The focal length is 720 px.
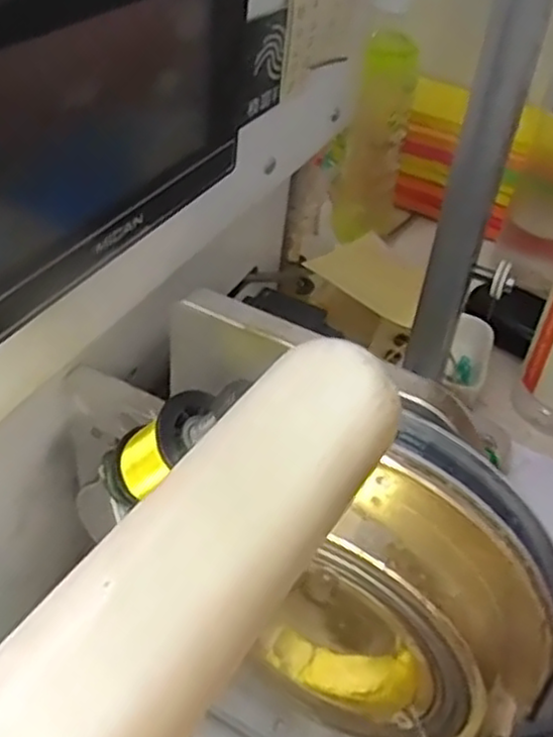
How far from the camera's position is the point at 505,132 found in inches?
12.24

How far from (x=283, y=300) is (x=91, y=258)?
178 mm

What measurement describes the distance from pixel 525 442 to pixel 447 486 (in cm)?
30.6

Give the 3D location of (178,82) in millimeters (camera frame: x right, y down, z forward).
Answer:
(-30, -87, 205)

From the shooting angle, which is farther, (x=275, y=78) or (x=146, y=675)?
(x=275, y=78)

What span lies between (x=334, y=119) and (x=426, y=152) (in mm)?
262

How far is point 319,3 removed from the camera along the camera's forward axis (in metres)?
0.265

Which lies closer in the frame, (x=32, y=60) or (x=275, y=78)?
(x=32, y=60)

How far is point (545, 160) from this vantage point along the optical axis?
0.544 m

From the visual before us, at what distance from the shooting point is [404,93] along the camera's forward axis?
51.7cm

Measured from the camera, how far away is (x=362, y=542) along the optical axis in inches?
7.52

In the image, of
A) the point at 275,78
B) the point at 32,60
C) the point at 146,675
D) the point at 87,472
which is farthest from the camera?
the point at 87,472

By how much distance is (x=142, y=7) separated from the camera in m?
0.178

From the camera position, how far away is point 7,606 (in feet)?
1.026

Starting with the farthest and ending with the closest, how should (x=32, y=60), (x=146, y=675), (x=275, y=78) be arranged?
(x=275, y=78) > (x=32, y=60) > (x=146, y=675)

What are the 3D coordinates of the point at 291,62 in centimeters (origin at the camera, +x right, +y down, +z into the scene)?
(0.6, -12.1, 26.6)

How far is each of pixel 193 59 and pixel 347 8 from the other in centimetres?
12.0

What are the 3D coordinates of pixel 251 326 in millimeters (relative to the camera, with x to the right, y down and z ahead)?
(-8, -14, 223)

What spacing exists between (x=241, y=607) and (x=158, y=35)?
0.506 ft

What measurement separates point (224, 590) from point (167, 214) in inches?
6.09

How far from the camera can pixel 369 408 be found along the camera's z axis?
0.400 ft

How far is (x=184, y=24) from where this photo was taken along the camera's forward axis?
0.195 meters

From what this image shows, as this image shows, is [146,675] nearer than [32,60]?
Yes
